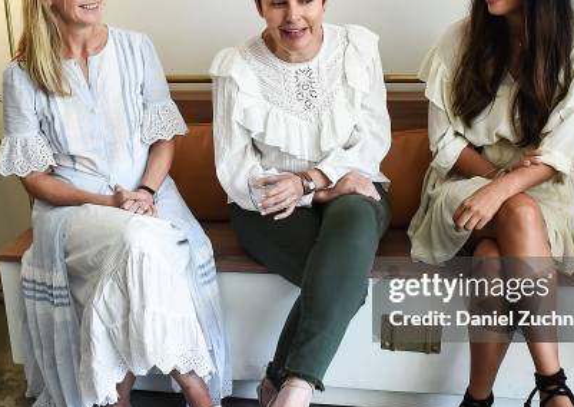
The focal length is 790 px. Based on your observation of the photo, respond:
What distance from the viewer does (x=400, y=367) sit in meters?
2.06

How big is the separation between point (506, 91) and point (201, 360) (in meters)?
1.03

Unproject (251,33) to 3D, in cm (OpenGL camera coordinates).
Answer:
(-12, 56, -259)

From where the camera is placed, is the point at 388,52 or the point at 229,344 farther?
the point at 388,52

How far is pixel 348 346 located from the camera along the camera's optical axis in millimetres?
2065

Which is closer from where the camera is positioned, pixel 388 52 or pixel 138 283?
pixel 138 283

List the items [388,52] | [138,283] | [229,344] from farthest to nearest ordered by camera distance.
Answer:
1. [388,52]
2. [229,344]
3. [138,283]

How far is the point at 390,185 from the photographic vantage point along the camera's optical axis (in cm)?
227

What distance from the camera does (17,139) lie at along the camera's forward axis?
2041 mm

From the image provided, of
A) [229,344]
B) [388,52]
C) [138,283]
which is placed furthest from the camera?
[388,52]

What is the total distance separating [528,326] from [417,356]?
1.15 feet

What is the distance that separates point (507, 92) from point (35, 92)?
4.00ft

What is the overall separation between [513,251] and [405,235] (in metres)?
0.45

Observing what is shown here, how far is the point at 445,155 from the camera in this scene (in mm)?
2068

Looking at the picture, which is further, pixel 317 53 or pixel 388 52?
pixel 388 52

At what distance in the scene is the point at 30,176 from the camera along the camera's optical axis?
6.74 feet

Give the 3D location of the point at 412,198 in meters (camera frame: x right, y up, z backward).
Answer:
(0.36, 0.01, -2.27)

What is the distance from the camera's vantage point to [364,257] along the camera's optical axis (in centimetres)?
179

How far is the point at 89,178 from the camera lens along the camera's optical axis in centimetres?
209

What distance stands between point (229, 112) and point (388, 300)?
638 millimetres

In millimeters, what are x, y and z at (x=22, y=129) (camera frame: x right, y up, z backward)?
(-683, 190, -2039)

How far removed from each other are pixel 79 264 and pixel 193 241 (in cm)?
29

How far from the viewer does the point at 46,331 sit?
6.74ft
